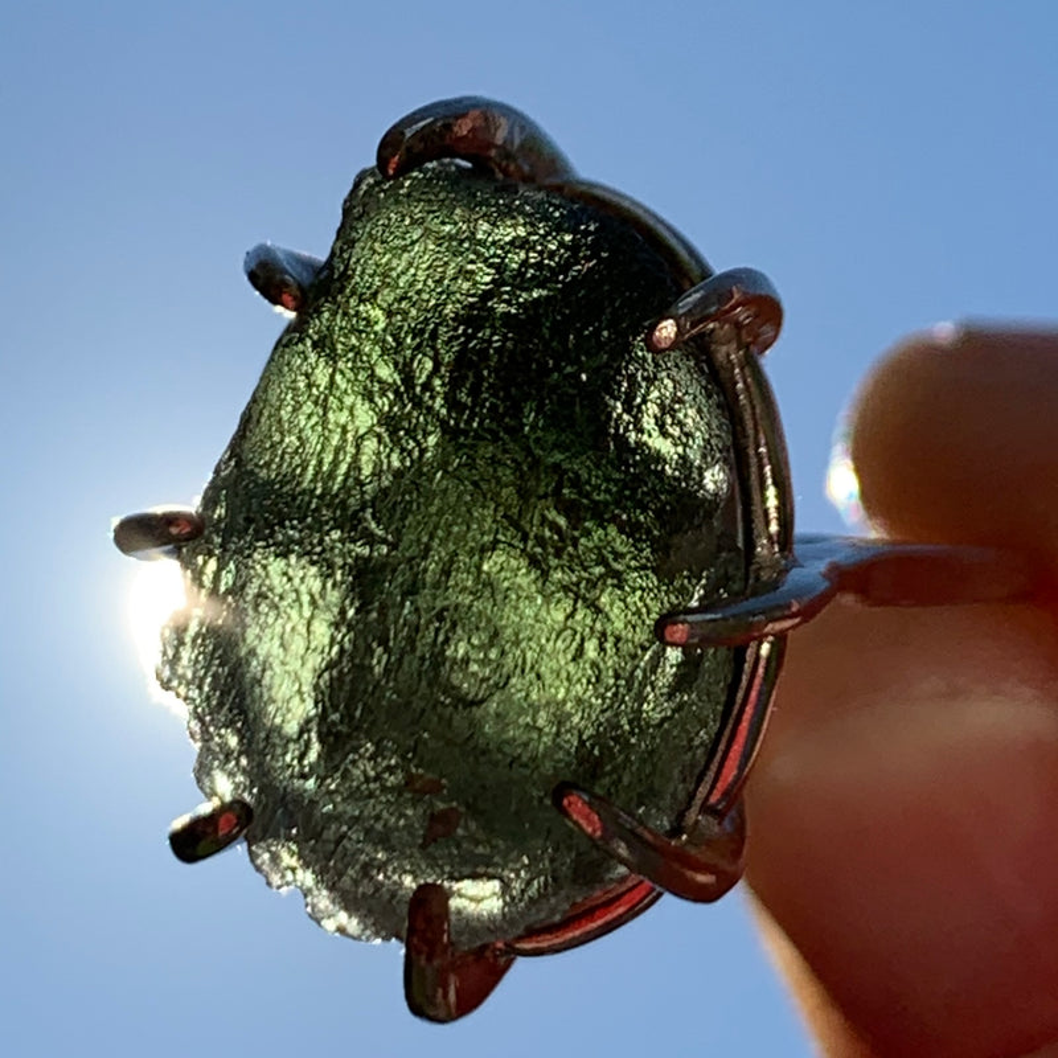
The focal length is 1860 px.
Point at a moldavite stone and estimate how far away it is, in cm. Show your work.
Location: (462, 560)
Opposite edges: (398, 935), (520, 189)
Span in pixels = √((520 - 398)² + (935 - 189)²) = 756 px
Actual span ≈ 2.2 cm
Depth = focal length × actual span / span in pixels = 1860 × 2.2 / 756 = 5.4 cm
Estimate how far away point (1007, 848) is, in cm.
7.1
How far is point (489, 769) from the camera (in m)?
0.05
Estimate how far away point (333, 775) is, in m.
0.05
